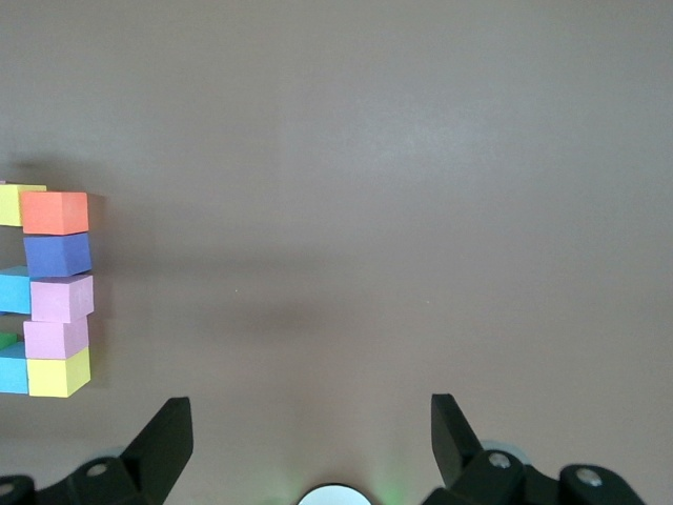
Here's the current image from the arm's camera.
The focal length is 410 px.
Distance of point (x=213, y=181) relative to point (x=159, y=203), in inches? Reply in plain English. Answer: A string stretched from point (x=159, y=203) to point (x=213, y=181) would measure 4 in.
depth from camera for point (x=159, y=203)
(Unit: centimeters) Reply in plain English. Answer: Looking through the camera, point (x=159, y=203) is about 64 cm away.
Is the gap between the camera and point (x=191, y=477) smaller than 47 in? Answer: Yes.
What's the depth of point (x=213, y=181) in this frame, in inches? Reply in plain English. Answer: Point (x=213, y=181) appears at a camera distance of 25 in.
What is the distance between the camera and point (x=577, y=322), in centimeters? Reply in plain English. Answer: The distance from the camera to point (x=577, y=322) is 66 cm.
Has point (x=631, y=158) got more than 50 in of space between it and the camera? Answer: No.
